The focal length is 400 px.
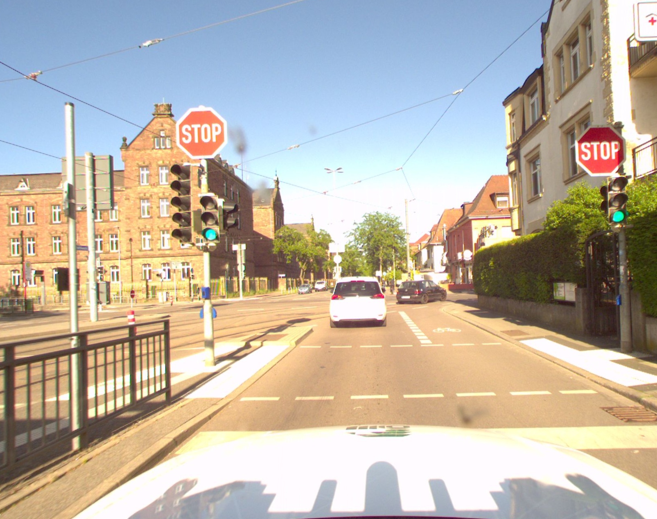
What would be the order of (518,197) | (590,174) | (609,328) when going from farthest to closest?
(518,197) > (609,328) > (590,174)

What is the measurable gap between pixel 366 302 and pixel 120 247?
47.2 m

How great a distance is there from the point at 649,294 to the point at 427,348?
4.13 meters

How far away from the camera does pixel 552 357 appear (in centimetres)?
672

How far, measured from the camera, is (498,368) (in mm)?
6223

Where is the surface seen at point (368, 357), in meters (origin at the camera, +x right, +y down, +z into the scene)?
(0.81, 1.89, 7.59)

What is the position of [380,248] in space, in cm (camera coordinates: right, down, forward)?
(1077, -215, 7873)

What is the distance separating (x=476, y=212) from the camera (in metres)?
40.2

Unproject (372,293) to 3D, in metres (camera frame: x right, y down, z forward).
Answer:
(1.38, 1.03, 11.85)

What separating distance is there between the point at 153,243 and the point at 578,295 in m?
48.6

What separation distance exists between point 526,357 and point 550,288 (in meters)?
4.12

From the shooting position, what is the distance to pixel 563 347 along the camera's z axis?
7390 mm

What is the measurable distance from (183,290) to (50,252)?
1887cm

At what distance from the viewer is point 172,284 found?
4906 cm

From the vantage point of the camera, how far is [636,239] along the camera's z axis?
6.25m

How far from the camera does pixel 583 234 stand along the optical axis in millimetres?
8560

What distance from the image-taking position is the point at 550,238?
388 inches

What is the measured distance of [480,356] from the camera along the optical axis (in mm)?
7238

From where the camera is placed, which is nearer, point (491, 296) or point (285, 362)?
point (285, 362)

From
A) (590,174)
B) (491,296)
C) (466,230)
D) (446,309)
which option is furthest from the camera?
(466,230)

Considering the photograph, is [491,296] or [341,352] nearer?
[341,352]

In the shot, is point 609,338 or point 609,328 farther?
point 609,328

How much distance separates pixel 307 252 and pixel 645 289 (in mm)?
74463
